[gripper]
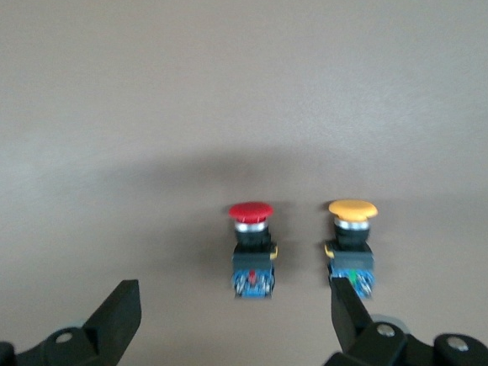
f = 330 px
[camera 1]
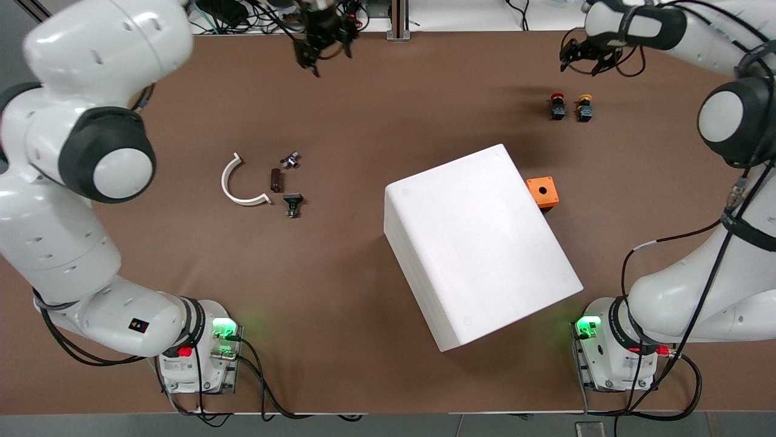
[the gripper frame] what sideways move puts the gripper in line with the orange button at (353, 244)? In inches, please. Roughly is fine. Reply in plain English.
The horizontal offset in the image from the tool tip to the orange button at (353, 244) is 4 inches to the right.
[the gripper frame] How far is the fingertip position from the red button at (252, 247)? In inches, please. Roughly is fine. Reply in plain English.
The straight-line distance between the gripper tips and the red button at (252, 247) is 4 inches.
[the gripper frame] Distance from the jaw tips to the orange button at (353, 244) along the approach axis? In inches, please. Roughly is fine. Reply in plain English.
Along where the gripper points, the separation between its tips and the orange button at (353, 244) is 4 inches.
